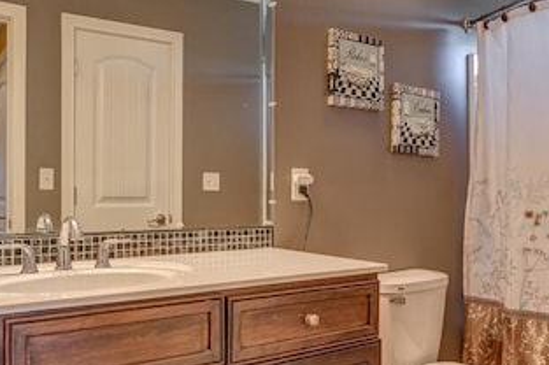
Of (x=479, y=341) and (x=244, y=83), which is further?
(x=479, y=341)

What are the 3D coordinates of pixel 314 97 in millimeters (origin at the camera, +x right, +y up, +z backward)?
(155, 341, -2057)

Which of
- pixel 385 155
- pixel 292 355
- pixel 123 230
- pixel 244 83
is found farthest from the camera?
pixel 385 155

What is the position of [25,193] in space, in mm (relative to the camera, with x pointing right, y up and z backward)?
(-734, -34, -1432)

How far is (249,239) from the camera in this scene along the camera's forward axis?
1865mm

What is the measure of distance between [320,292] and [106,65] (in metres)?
0.98

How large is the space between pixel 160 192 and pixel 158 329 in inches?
26.3

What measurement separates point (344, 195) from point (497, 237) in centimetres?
84

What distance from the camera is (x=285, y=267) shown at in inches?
56.3

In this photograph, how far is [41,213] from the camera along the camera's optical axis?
1444mm

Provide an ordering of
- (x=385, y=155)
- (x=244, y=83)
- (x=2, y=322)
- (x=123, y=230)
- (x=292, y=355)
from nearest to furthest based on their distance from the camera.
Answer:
(x=2, y=322)
(x=292, y=355)
(x=123, y=230)
(x=244, y=83)
(x=385, y=155)

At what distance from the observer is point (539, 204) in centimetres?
230

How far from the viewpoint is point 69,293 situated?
100 centimetres

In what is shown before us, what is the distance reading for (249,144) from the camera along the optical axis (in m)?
1.90

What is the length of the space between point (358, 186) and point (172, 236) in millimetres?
887

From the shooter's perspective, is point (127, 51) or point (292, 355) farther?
point (127, 51)

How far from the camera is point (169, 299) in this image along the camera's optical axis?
1.11 metres

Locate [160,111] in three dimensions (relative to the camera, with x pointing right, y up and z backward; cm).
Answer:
(-39, 24, -171)

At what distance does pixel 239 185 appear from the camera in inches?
73.4

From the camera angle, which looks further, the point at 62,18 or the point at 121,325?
the point at 62,18

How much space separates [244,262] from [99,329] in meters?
0.59

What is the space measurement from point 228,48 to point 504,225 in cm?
151

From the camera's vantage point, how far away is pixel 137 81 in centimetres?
166
